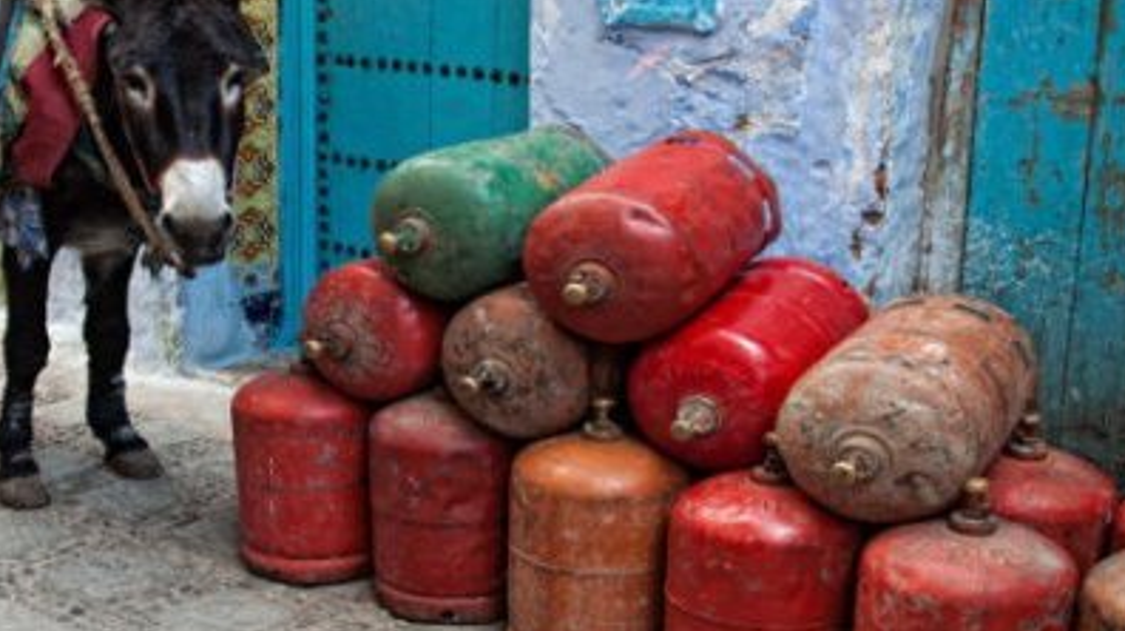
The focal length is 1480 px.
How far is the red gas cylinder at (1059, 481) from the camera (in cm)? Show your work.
Opposite edges: (988, 469), (1105, 549)
Physical size ≈ 29.9 cm
Size in the image = √((1105 - 988)² + (549 - 469)²) = 142 px
Distance from the camera = focal length × physical size / size in the image = 1480 × 29.9 / 142 = 311.6 cm
